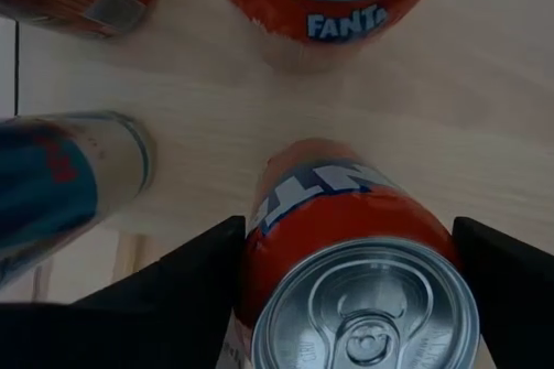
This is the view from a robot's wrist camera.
Query: When the red-rimmed can @ (350, 257) is moved over to the blue-and-silver can @ (56, 166), does it end up farther from the camera or closer to it?
Result: farther
Query: Moving the blue-and-silver can @ (56, 166) toward the red-rimmed can @ (350, 257): is that a move to the left or to the right in this view?
Result: right
Query: Tell me whether the silver-topped can @ (372, 307) is left or right of the blue-and-silver can @ (56, 166) in the image.
Result: right
Query: Getting the red can @ (93, 4) to the red-rimmed can @ (350, 257) means moving it which way on screen, right or left?
Result: right
Query: Which way does the red can @ (93, 4) have to go in the picture to reach the silver-topped can @ (372, 307)? Up or down?
Result: down
Query: Does moving the silver-topped can @ (372, 307) to where the red can @ (93, 4) is mean moving it farther from the camera or closer to the camera?
Result: farther
Query: To bring the red-rimmed can @ (350, 257) over to the red can @ (93, 4), does the robot need to move it down or up in the image?
Result: up
